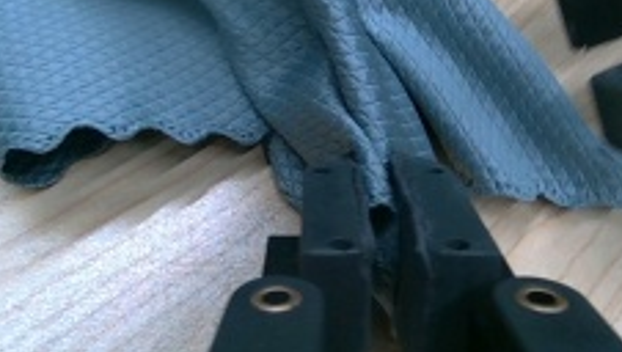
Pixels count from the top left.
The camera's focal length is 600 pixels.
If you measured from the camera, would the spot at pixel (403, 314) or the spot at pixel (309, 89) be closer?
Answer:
The spot at pixel (403, 314).
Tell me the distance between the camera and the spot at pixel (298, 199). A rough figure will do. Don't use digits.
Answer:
One hundred sixteen millimetres.
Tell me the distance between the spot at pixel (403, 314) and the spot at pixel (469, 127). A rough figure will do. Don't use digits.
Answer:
Forty-four millimetres.
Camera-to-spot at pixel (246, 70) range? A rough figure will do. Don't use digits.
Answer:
One hundred nineteen millimetres.
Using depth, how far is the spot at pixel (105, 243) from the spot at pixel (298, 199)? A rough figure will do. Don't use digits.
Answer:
Forty millimetres.
